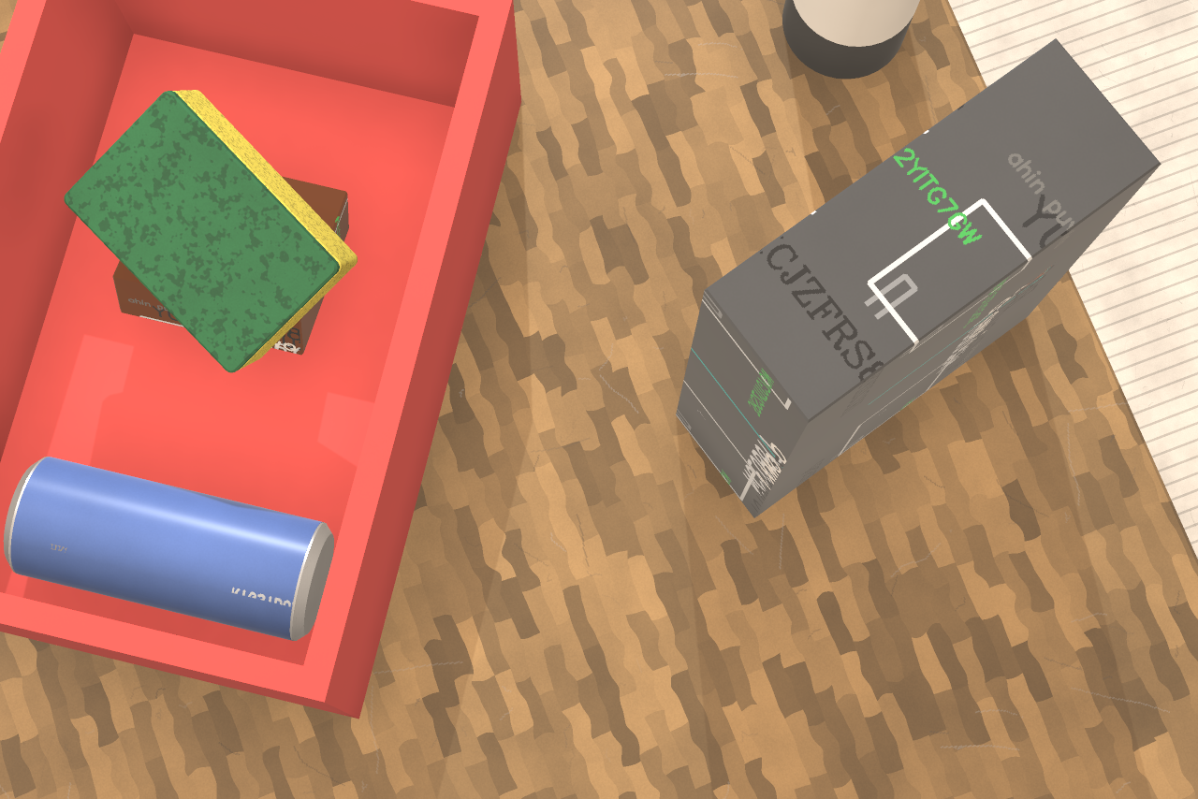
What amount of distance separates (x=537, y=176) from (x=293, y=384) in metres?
0.151

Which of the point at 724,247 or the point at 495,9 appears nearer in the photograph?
the point at 495,9

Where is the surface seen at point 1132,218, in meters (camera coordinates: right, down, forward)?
(0.499, -0.169, 1.819)

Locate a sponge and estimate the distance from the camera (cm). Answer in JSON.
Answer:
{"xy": [210, 228], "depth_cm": 80.8}

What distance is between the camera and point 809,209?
919 millimetres

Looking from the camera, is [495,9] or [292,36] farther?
[292,36]

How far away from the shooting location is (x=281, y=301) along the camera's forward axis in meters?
0.810

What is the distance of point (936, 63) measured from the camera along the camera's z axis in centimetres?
93.5

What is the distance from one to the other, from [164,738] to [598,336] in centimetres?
26.7

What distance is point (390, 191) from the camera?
3.005 feet

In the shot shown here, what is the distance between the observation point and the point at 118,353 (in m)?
0.898

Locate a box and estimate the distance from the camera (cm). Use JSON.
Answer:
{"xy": [904, 275], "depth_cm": 68.8}

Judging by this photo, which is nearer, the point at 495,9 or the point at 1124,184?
the point at 1124,184

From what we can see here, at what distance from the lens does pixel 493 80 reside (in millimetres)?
814

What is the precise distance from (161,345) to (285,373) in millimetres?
59

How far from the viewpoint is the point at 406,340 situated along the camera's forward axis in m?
0.780

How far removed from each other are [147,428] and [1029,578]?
408mm

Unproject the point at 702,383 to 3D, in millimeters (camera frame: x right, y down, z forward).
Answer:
(42, -7, 795)

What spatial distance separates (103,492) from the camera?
2.738 ft
